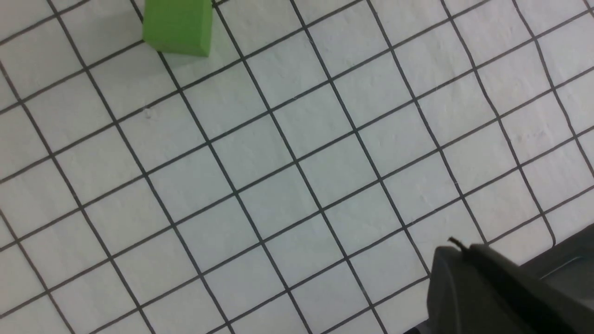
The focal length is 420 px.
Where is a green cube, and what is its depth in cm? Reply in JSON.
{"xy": [178, 19], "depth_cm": 24.9}
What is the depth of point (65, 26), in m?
0.278
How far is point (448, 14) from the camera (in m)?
0.301
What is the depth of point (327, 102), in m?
0.295
